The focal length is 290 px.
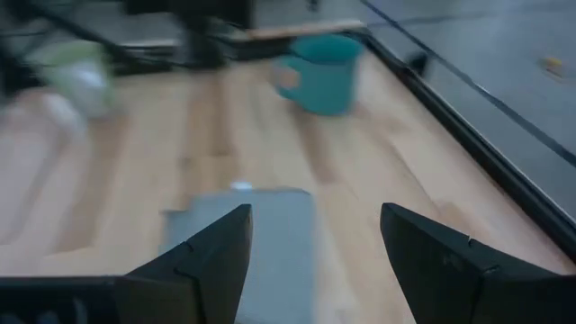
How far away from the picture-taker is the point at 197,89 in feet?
1.828

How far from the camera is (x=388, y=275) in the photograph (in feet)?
0.953

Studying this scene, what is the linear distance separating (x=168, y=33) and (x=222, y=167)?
1.827ft

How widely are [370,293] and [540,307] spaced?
25.6 centimetres

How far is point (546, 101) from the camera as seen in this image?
204.6 centimetres

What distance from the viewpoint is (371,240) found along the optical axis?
319 mm

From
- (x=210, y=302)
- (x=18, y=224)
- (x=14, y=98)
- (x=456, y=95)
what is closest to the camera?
(x=210, y=302)

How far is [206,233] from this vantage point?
3.15 inches

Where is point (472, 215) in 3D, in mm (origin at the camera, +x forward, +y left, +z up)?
(338, -214, -60)

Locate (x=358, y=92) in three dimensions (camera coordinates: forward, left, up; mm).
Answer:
(534, -127, 131)

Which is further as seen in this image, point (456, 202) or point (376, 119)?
point (376, 119)

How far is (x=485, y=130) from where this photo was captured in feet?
6.022

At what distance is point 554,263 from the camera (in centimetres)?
29.4

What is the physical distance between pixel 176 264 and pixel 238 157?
360 mm

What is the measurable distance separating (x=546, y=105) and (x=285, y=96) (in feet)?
7.765

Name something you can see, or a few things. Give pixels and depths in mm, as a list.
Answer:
- teal-blue mug (321, 71): 425 mm
- cloth (281, 247): 297 mm

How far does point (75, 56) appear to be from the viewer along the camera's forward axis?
43.9 centimetres

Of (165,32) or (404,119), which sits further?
(165,32)
